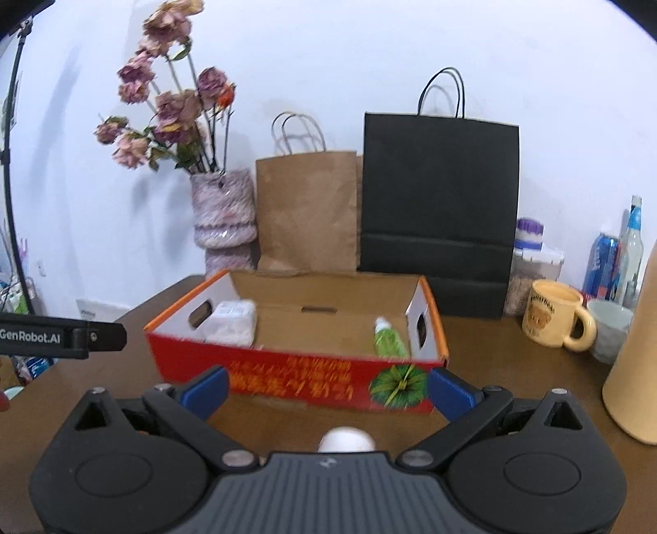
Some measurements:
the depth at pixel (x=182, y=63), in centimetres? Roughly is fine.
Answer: 52 cm from the camera.
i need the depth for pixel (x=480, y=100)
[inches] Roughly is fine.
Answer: 17 in from the camera.
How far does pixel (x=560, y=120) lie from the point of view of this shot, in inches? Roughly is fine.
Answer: Its depth is about 16 in.
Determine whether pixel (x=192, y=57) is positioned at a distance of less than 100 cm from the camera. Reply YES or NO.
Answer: YES.
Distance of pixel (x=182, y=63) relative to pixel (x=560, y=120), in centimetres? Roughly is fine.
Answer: Approximately 86 cm.
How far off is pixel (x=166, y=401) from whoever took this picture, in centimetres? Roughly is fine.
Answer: Estimated at 8 cm.
